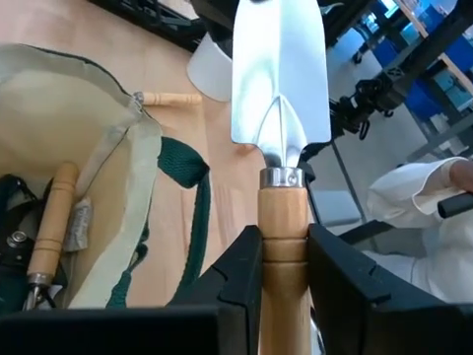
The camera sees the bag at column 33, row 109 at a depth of 17.6 centimeters.
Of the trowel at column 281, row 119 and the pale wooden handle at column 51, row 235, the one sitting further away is the pale wooden handle.
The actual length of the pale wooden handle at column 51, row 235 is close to 7.6 centimeters.
